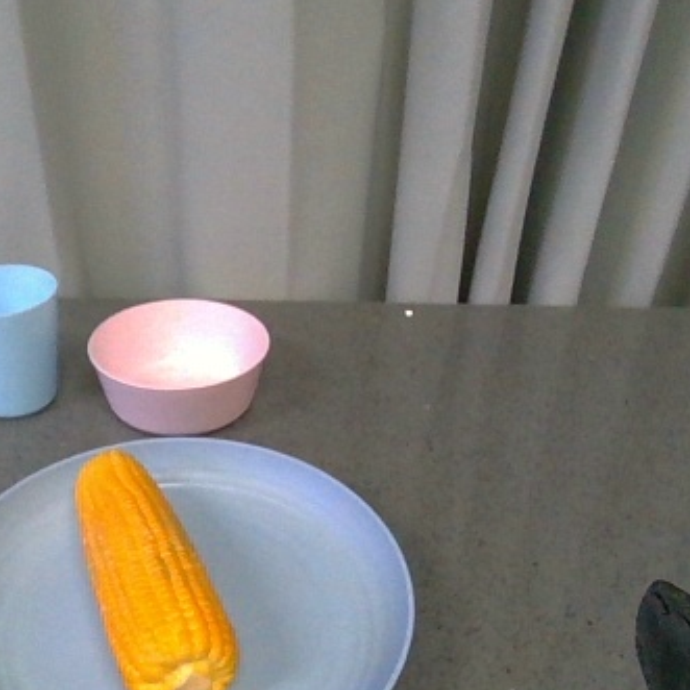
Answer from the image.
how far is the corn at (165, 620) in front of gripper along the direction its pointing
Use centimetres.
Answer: 18.2cm.
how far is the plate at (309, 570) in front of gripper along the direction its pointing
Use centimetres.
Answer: 25.7cm.
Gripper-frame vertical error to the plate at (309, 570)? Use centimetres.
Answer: Down by 21.1cm.
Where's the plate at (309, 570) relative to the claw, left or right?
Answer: Right.
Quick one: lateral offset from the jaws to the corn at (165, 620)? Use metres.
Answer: Left by 0.033m.
